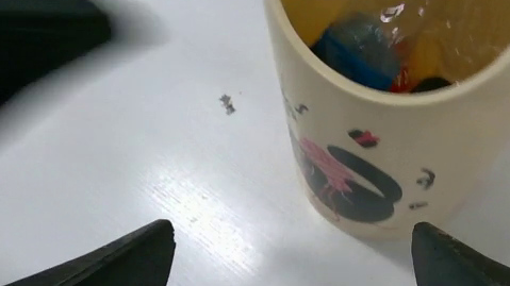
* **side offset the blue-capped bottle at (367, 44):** 0.06 m to the right
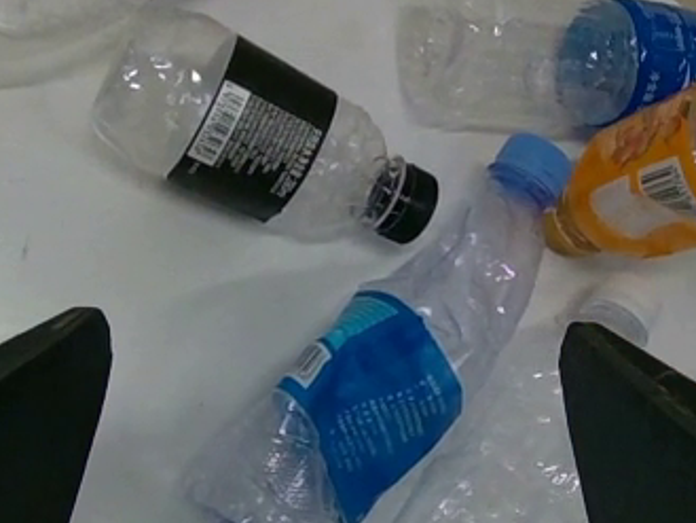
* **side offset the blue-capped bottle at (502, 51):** 0.07 m to the right
